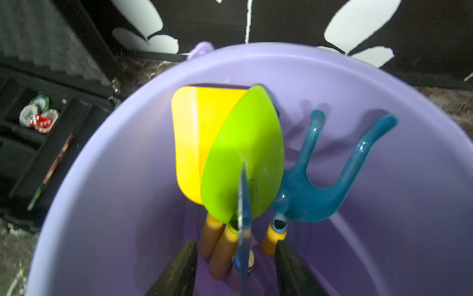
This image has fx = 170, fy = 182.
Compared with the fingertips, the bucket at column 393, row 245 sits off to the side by 10.7 centimeters right.
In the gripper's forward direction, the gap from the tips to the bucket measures 1.2 centimeters.
